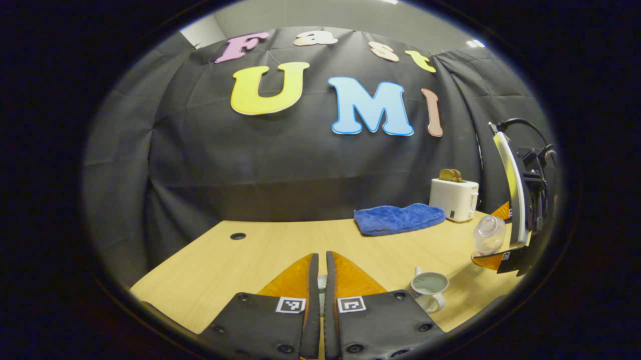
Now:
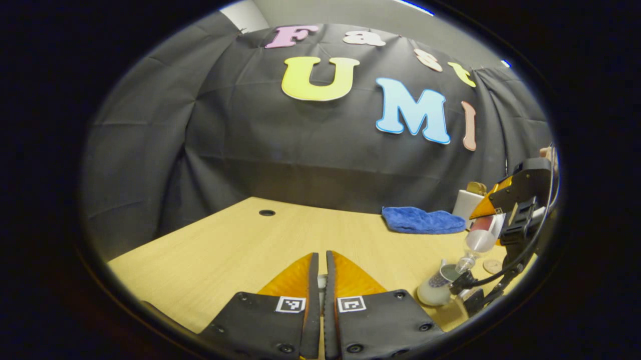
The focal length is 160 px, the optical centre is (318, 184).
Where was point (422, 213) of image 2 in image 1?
[396, 210]
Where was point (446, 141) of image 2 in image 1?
[410, 132]
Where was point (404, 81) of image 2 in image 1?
[358, 77]
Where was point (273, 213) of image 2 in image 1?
[244, 235]
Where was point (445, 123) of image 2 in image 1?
[407, 114]
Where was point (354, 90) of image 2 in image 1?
[306, 95]
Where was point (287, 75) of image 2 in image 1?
[236, 90]
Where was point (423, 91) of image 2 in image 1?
[379, 85]
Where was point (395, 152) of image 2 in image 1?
[357, 153]
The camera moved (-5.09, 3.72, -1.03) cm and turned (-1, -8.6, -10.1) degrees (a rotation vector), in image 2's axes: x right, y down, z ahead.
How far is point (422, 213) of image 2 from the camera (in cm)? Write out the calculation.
Same point in image 1: (396, 210)
Lens distortion: too large to triangulate
Depth by eye: about 56.9 cm
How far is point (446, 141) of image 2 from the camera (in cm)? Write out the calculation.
Same point in image 1: (410, 132)
Lens distortion: too large to triangulate
Depth by eye: about 54.1 cm
